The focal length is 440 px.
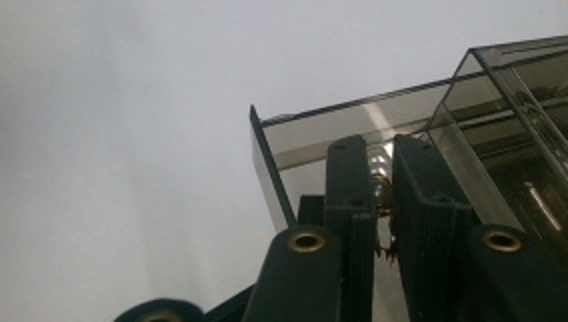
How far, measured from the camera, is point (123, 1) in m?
0.29

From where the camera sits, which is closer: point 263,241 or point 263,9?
point 263,241

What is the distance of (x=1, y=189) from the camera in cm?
21.1

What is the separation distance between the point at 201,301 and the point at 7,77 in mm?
162

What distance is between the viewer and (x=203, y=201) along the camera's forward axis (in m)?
0.22

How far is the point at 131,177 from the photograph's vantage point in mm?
220

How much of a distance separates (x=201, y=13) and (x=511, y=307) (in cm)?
27.6

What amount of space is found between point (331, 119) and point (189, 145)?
0.396 ft

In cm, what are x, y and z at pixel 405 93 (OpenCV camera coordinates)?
(3.9, -2.2, 13.4)

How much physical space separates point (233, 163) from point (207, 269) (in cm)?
5.6

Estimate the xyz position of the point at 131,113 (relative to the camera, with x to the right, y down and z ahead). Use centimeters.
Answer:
(-8.1, -2.6, 24.0)

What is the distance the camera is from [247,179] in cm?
22.5

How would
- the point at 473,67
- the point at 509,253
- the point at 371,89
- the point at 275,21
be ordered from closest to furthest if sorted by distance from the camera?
the point at 509,253
the point at 473,67
the point at 371,89
the point at 275,21

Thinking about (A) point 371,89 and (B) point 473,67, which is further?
(A) point 371,89

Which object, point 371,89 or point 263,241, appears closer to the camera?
point 263,241

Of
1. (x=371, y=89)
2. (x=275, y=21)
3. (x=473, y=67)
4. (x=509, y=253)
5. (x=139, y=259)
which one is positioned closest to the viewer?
(x=509, y=253)

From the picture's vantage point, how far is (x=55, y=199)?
0.21 meters

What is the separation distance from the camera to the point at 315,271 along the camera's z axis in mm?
62

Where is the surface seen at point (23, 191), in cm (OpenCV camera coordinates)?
(-11.8, 1.3, 21.1)

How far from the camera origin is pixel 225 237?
207 mm

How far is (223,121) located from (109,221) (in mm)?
76

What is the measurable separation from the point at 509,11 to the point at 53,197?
334 mm

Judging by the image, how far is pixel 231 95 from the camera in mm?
253
